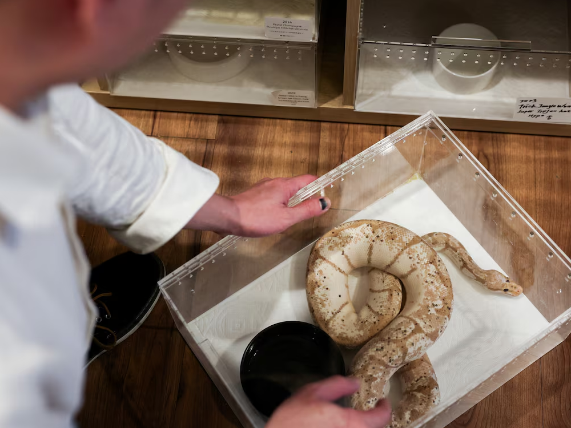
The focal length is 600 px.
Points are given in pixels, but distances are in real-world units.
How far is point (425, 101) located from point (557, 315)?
0.48 meters

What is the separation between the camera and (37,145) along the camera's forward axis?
39cm

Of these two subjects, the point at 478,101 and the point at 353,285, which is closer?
the point at 353,285

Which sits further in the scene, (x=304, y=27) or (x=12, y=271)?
(x=304, y=27)

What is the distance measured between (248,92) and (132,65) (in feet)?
0.81

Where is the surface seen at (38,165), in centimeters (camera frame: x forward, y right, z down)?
(40, -16, -3)

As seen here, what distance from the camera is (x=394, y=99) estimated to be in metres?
1.21

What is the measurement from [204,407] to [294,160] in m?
0.51

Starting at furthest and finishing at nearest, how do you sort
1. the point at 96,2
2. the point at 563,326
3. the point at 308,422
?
the point at 563,326 > the point at 308,422 > the point at 96,2

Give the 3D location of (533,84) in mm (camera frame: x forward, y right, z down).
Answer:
(1174, 483, -253)

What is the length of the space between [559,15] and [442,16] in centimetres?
22

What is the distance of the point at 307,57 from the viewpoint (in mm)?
1153

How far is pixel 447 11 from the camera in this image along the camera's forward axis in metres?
1.21

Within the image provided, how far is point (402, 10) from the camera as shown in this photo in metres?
1.20

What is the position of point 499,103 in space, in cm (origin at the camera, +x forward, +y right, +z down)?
(119, 42, -22)

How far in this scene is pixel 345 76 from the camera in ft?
3.77

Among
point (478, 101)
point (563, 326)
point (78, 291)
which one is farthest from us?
point (478, 101)

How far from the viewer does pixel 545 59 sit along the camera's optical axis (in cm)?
110

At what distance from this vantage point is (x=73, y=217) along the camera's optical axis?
0.54 meters

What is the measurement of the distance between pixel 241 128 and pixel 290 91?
0.14m

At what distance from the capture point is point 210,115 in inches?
50.7

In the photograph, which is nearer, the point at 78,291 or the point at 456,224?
the point at 78,291

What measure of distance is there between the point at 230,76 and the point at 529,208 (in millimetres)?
645
